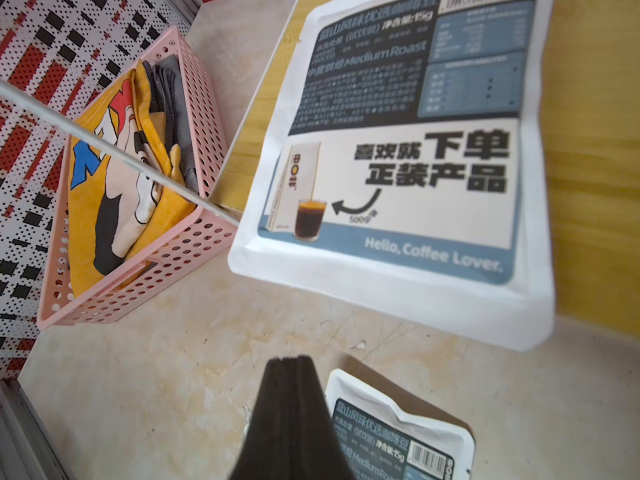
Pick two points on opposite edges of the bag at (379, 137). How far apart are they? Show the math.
Actual size: about 9.5 cm
Edge pixels: (266, 134), (541, 143)
Apparent size = sqrt((541 - 266)^2 + (143 - 134)^2) = 275 px
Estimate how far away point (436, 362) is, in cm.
22.0
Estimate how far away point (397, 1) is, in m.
0.123
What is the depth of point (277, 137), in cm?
13.3
